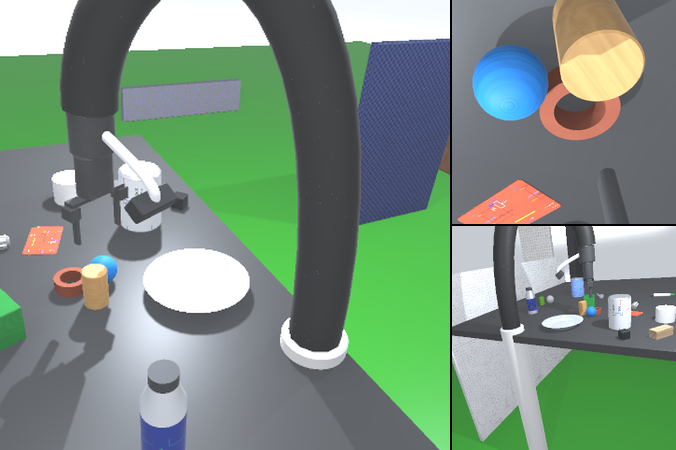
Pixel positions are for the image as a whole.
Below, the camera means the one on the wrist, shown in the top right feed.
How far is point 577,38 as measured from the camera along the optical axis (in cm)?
12.9

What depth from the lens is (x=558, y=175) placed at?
26.9 centimetres

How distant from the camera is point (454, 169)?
0.834ft

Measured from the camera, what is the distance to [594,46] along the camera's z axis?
13.0 cm

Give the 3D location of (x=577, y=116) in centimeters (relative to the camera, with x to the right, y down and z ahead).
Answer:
(0.9, 0.3, 22.1)

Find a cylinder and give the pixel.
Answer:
(595, 44)

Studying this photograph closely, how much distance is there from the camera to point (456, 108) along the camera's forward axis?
0.703 feet

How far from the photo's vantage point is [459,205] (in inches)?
11.27

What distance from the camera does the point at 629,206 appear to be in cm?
30.5

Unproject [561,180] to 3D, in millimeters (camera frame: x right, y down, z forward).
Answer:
(-3, 58, 274)

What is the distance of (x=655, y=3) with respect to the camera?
18.1cm

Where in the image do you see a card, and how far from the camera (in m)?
(509,210), 0.295 m

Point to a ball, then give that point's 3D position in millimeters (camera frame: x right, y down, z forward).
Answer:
(510, 82), at (-27, -15, 158)
